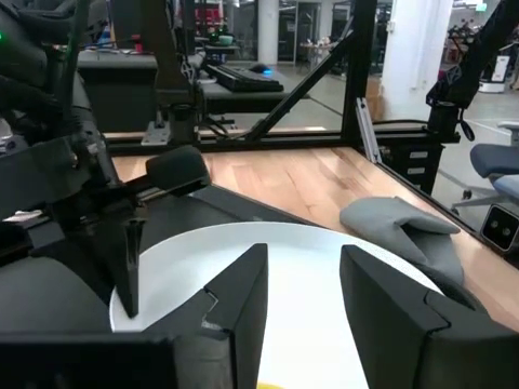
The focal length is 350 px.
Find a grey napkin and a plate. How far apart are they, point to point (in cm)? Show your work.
Grey napkin: at (386, 222), depth ≈ 37.5 cm
Plate: at (309, 360), depth ≈ 26.0 cm
Offset in the image plane ≈ 13.4 cm
Depth offset = 37.5 - 26.0 = 11.5 cm
Distance = √(offset in the image plane² + depth offset²) = √(13.4² + 11.5²) = 17.7 cm
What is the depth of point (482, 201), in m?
2.116
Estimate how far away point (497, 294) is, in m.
0.348
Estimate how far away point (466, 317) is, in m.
0.063
